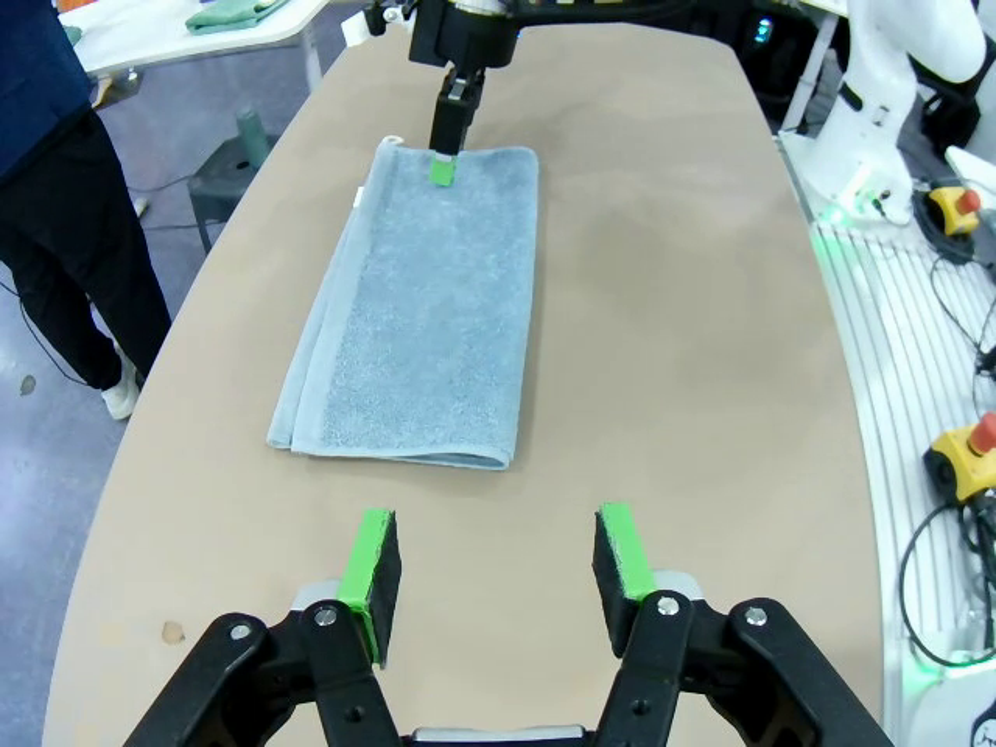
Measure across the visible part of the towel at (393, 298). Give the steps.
Physical span ≈ 18.1 cm
Endpoints: (319, 290), (530, 314)
Span in pixels = √((530 − 319)² + (314 − 290)²) = 212 px
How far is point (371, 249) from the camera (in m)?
0.49
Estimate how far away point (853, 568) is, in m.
0.34
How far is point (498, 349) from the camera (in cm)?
43.5
